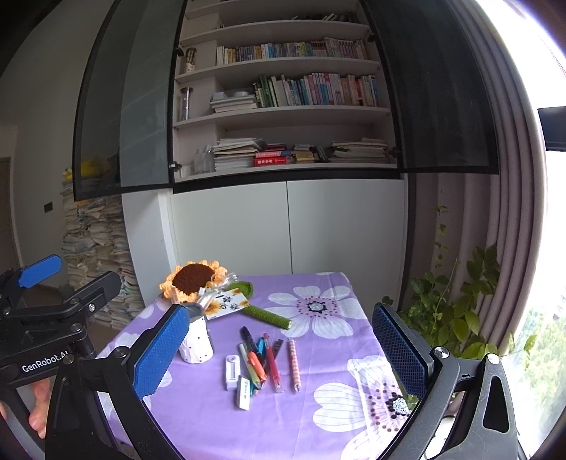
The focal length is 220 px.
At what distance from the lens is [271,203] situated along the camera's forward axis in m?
0.859

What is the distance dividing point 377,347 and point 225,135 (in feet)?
3.718

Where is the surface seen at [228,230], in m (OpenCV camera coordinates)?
(-0.220, -0.049, 0.890)

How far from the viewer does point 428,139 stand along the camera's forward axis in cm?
59.7

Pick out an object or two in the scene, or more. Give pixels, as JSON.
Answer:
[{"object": "window", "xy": [552, 318]}]

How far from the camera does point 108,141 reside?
0.471 m

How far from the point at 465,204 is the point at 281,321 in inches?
26.06

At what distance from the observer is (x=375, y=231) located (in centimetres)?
87.7

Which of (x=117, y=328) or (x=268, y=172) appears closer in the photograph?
(x=268, y=172)

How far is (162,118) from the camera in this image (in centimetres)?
75.0

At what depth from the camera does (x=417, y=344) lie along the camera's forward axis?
0.069 meters

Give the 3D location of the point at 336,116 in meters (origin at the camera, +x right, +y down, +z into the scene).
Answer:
(0.261, -0.597, 0.897)

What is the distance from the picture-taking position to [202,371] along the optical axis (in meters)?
0.315

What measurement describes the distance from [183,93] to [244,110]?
0.345 metres

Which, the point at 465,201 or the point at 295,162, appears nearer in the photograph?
the point at 465,201

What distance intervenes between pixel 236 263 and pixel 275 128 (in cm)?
73.9

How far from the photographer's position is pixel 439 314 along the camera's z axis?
18.53 inches
